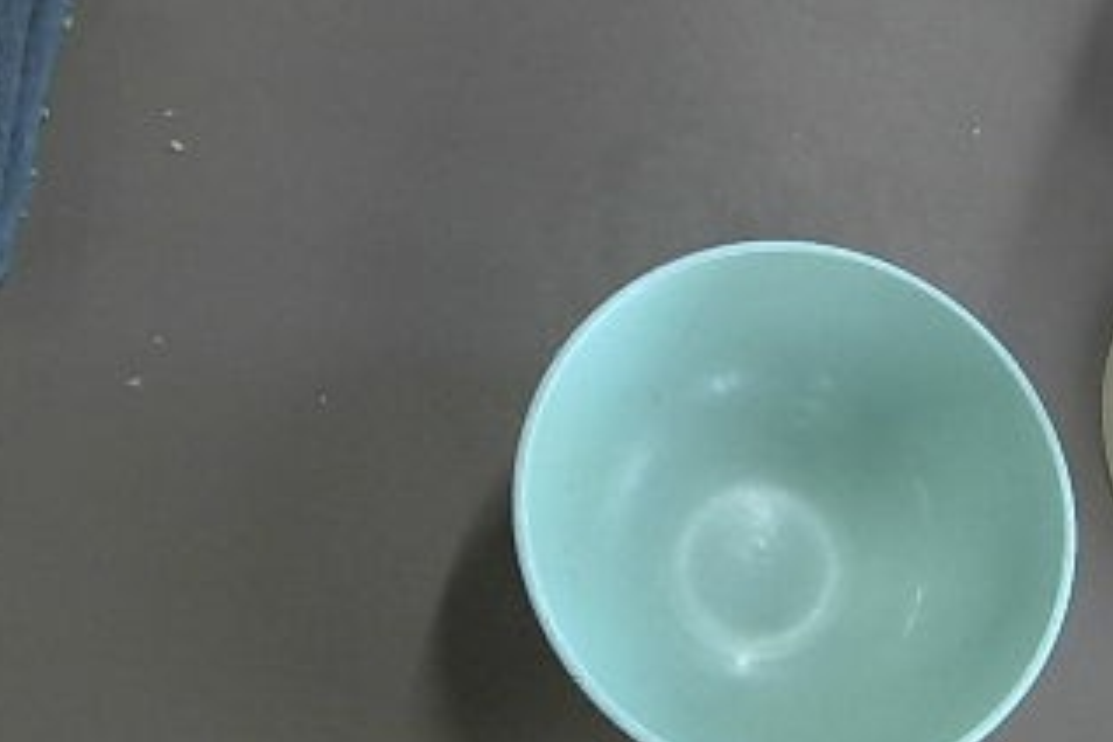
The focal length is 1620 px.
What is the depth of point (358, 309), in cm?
42.9
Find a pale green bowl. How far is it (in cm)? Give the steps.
Pixel: (796, 526)
Edge pixels: (516, 519), (1072, 519)
Apparent size = 1072 - 516 = 556 px
Real size ≈ 13.3 cm
Depth = focal length · real size / apparent size = 1620 · 13.3 / 556 = 38.8 cm
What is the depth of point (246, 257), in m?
0.428
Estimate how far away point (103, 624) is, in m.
0.391
